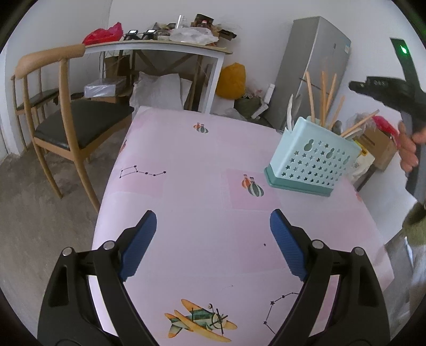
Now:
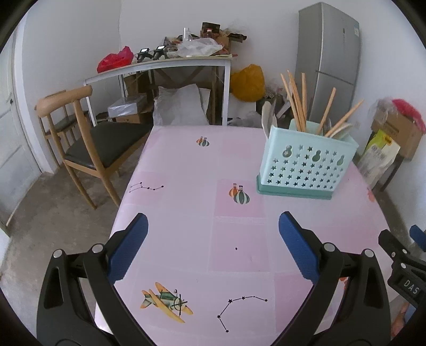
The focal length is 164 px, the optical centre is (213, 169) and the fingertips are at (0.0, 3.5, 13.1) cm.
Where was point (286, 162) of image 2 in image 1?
[304, 156]
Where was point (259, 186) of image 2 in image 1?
[271, 179]
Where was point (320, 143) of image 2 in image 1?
[335, 141]
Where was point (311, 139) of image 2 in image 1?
[329, 136]
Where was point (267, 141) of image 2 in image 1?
[288, 133]
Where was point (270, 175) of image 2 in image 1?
[286, 168]
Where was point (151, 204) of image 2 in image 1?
[151, 193]
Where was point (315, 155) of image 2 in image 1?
[329, 152]
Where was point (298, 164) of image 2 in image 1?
[313, 159]
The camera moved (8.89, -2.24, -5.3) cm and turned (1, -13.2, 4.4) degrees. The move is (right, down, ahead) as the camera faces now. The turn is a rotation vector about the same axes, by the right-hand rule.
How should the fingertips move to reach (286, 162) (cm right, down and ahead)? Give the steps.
In image 1: (304, 156)
Lens distortion: too large to triangulate
Depth ≈ 27.8 cm
Right of the camera ≈ 13.1 cm
Down from the camera ≈ -1.3 cm
Offset = (right, down, depth) − fingertips = (13.1, -1.3, 27.8) − (0.0, 3.5, 13.1) = (13.1, -4.8, 14.7) cm
Between the fingers? no
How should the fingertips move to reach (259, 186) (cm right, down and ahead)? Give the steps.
In image 1: (271, 179)
Lens distortion: small
With the camera's turn undone = (271, 179) rotated by (-1, 13.2, -4.4) degrees = (319, 177)
Parallax in x = 319 − 259 = 60 px
Pixels from centre = 319 − 213 = 106 px
Depth = (focal length × move right − pixels from centre × move ahead) / parallax = (164 × 8.89 − 106 × (-5.3)) / 60 = (1457.96 − (-561.8)) / 60 = 2019.76 / 60 = 33.7 cm
Right of the camera ≈ 9.7 cm
Down from the camera ≈ 3.5 cm
Offset = (right, down, depth) − fingertips = (9.7, 3.5, 33.7) − (0.0, 3.5, 13.1) = (9.7, 0.0, 20.6) cm
Between the fingers? no
